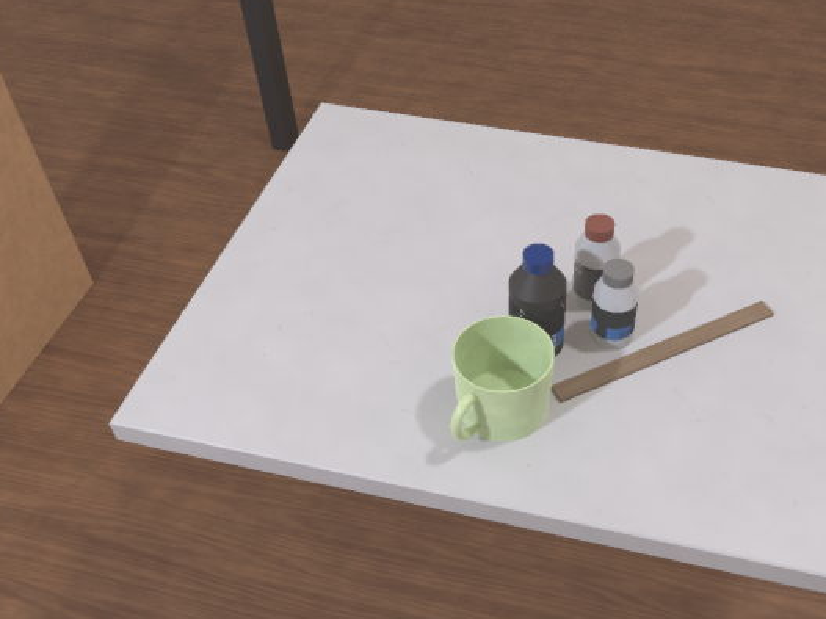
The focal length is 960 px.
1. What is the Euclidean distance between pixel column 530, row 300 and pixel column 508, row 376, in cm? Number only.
8.9
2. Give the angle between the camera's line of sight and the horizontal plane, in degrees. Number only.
46
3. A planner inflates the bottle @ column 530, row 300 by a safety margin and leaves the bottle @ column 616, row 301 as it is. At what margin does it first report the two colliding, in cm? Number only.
2.9
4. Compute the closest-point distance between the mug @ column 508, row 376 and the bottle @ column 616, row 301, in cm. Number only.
7.8
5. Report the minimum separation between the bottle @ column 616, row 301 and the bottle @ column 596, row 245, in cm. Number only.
1.3
